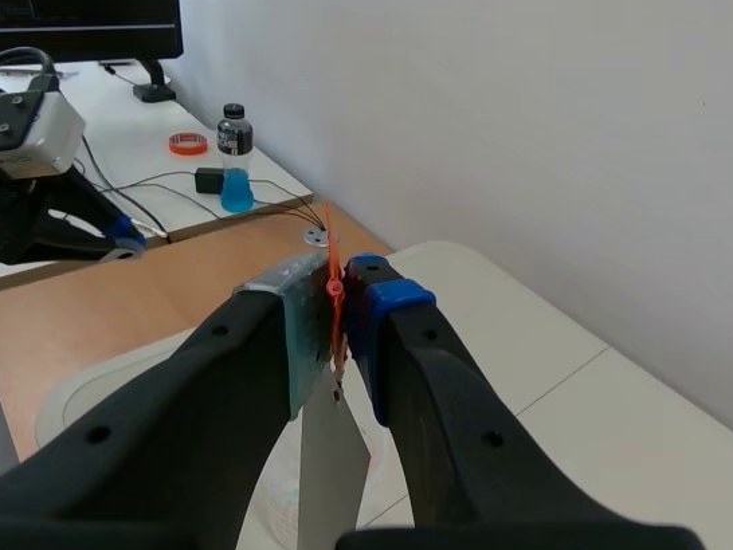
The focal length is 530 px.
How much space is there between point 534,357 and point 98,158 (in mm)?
1126

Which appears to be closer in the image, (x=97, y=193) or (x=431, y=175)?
(x=97, y=193)

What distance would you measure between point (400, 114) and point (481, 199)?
0.228m

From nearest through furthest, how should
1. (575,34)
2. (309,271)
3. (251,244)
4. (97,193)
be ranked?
(309,271), (97,193), (575,34), (251,244)

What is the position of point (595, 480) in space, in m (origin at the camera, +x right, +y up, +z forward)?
(0.205, -0.184, 0.462)

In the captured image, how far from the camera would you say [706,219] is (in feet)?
1.938

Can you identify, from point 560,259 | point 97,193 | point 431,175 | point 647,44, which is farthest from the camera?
point 431,175

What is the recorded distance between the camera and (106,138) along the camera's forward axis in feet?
4.412

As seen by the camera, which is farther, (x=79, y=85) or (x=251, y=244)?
(x=79, y=85)

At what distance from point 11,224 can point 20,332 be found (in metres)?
0.593

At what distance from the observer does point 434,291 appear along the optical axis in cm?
65.4

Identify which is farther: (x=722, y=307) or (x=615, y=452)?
(x=722, y=307)

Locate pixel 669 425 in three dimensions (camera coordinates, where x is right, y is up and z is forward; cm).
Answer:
(30.7, -15.3, 51.7)

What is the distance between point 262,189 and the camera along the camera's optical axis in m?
1.233

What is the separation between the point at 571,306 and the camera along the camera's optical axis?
0.788 m

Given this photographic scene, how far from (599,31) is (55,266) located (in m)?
0.942

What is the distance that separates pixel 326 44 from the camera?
1051 mm

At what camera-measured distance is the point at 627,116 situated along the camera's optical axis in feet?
2.049

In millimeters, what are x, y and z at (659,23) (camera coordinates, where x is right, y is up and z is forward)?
(330, 283, 563)

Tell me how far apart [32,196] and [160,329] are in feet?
1.821

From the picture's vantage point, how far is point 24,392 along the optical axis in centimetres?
74.2

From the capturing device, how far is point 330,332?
13.2 cm

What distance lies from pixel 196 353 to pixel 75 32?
1445 millimetres
